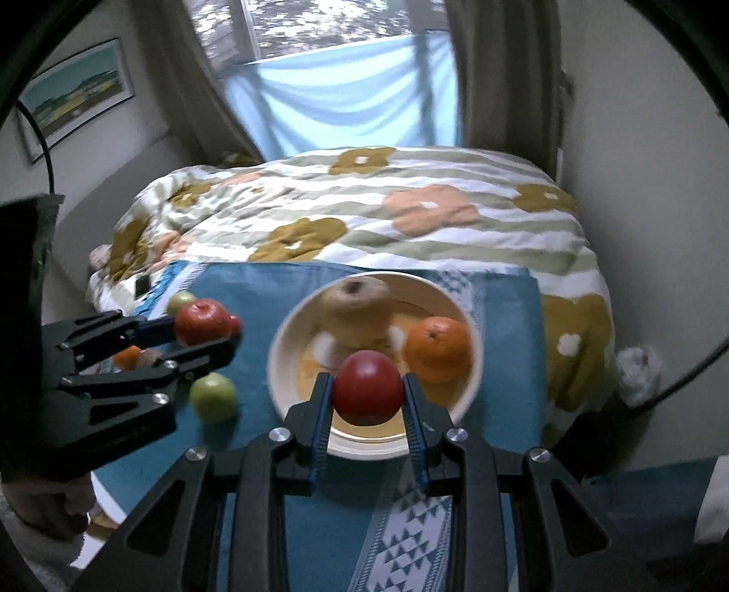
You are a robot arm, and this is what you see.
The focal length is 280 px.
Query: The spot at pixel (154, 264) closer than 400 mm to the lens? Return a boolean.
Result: false
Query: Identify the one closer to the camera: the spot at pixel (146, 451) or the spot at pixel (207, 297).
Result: the spot at pixel (146, 451)
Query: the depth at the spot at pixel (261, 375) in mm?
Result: around 290 mm
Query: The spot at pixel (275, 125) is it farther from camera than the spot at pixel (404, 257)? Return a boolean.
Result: true
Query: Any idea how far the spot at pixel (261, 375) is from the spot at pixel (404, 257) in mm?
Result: around 477 mm
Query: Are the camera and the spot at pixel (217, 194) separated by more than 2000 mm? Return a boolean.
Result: false
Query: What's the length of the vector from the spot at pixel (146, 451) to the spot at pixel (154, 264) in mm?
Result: around 940 mm
